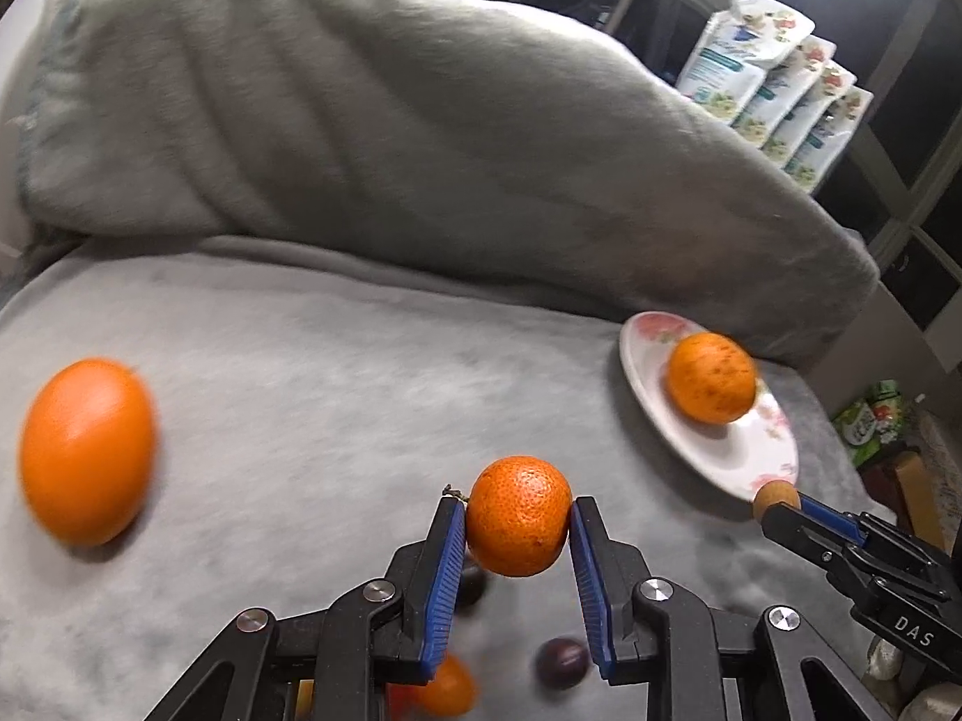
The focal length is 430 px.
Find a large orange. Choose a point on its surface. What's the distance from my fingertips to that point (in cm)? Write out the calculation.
Where the fingertips would meet: at (516, 510), depth ≈ 13.1 cm
Large orange: at (520, 500), depth ≈ 11.4 cm
Ahead = object depth − fingertip depth = 11.4 − 13.1 = -1.7 cm
Right of the fingertips ≈ 0.1 cm
Down from the fingertips ≈ -0.7 cm
Total distance = √(ahead² + right² + down²) = √((-1.7)² + 0.1² + (-0.7)²) = 1.8 cm
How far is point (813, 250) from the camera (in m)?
0.340
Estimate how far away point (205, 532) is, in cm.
13.4
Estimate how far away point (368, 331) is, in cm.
23.9
